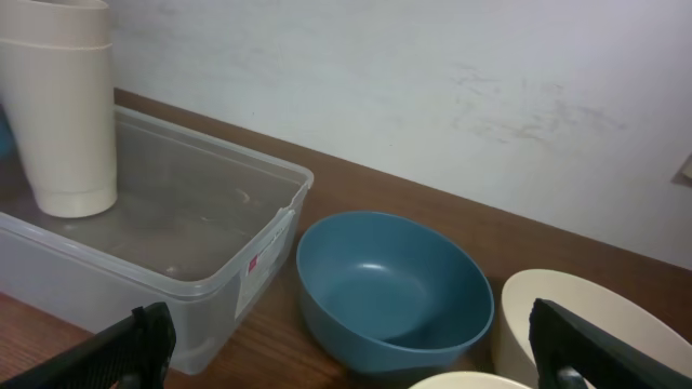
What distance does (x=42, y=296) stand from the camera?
0.250 m

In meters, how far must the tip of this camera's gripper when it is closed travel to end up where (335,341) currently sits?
0.172

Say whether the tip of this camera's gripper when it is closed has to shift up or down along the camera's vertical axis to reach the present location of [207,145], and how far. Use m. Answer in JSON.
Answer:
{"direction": "up", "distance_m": 0.084}

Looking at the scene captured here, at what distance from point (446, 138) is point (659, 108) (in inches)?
11.60

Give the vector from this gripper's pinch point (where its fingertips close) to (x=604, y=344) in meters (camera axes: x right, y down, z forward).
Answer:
(0.052, -0.005, -0.026)

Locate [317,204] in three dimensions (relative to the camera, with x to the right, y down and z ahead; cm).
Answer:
(-3.6, 1.6, 49.2)

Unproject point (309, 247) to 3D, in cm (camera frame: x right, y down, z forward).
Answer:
(-3.0, 4.9, 31.4)

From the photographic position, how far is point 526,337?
275 millimetres

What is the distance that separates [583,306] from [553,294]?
33mm

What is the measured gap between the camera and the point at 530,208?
0.603 meters

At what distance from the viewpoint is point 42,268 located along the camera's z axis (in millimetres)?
225

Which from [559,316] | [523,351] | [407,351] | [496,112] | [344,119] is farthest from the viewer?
[344,119]

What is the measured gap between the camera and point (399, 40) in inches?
21.47

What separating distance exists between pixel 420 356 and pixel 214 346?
14.7 centimetres

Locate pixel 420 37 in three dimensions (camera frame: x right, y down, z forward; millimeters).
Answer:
(119, -240, 537)

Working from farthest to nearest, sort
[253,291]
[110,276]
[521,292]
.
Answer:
[521,292] > [253,291] > [110,276]

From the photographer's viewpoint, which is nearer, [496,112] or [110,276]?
[110,276]

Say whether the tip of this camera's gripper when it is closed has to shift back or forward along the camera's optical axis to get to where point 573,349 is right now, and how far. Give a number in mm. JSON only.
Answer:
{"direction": "back", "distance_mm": 18}

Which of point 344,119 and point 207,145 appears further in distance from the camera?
point 344,119

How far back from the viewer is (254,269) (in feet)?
0.833

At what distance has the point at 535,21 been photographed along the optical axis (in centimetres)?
49.0

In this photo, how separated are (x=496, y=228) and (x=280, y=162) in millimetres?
376

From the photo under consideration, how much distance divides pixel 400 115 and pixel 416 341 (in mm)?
388

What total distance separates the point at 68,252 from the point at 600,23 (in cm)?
63.6

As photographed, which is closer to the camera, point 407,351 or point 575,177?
point 407,351

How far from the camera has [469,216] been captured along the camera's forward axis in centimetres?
56.6

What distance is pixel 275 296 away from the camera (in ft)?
1.074
